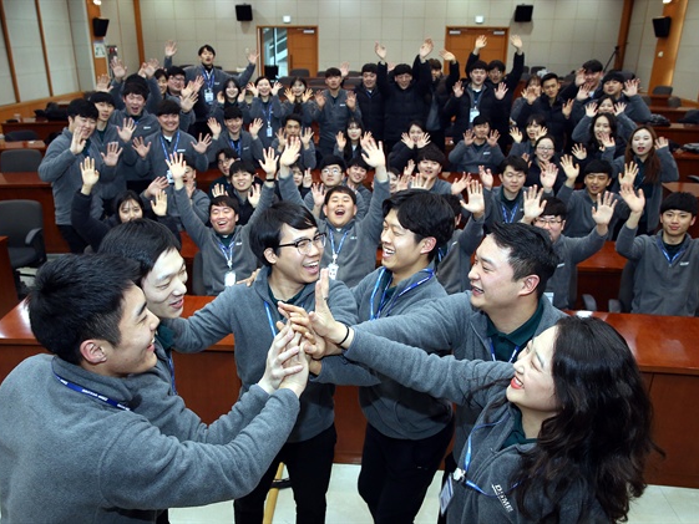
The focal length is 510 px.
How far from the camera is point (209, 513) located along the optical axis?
2.54m

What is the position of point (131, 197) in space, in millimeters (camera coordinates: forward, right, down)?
(3613, -1528, -454)

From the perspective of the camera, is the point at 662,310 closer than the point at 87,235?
Yes

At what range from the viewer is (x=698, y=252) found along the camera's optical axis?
3.13 metres

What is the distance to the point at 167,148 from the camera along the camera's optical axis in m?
4.97

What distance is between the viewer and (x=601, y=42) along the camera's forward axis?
13466mm

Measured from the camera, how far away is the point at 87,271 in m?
1.14

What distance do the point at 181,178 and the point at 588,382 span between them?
3.18m

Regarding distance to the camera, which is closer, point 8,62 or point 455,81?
point 455,81

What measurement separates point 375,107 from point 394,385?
5.51 meters

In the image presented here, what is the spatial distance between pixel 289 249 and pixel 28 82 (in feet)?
37.3

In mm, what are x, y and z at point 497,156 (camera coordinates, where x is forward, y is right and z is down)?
(5545, 1611, -1150)

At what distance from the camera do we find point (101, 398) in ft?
3.67

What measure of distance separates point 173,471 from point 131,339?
0.31 meters

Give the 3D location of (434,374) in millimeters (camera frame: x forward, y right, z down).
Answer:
(1483, 246, 325)

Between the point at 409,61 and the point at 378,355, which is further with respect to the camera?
the point at 409,61

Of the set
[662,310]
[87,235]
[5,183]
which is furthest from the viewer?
[5,183]

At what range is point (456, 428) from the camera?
1.81 m

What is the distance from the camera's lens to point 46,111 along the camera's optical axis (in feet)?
29.3

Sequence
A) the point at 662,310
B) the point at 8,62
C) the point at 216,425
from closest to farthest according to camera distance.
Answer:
the point at 216,425 → the point at 662,310 → the point at 8,62

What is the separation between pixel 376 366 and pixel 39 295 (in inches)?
33.6

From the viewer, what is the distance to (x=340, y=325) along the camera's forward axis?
4.80 feet

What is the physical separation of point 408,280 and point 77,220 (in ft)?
9.51
